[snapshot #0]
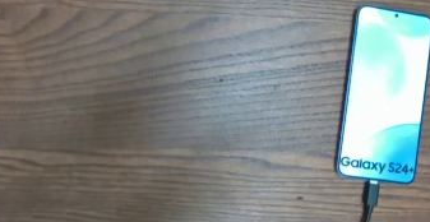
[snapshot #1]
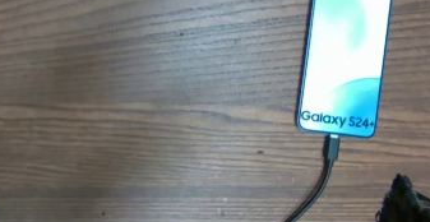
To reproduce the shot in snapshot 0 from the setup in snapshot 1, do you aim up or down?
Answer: up
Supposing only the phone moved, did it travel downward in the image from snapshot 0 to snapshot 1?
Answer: no
